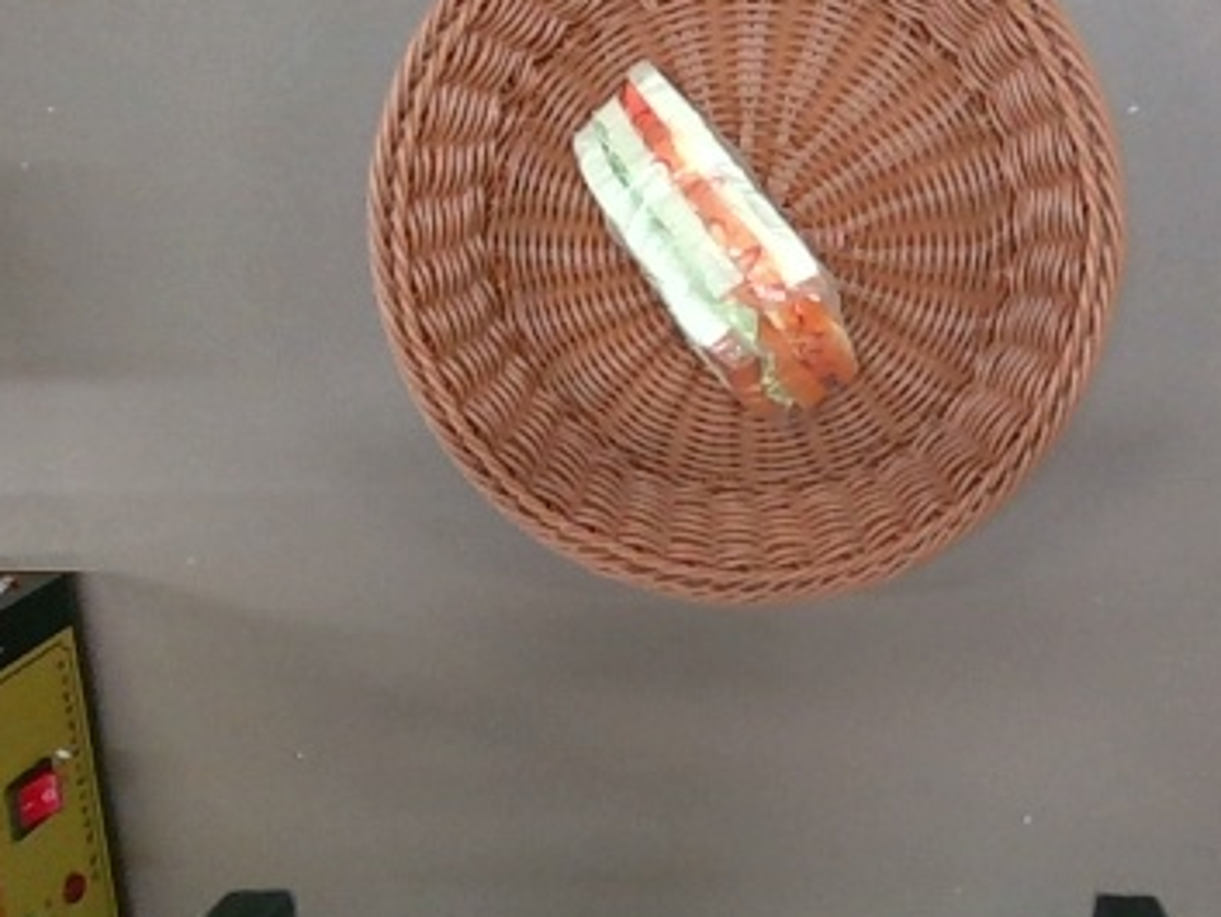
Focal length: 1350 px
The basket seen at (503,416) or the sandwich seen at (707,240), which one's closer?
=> The sandwich.
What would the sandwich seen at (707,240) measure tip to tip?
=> 14.3 centimeters.
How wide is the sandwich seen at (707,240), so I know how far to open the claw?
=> 5.0 centimeters.
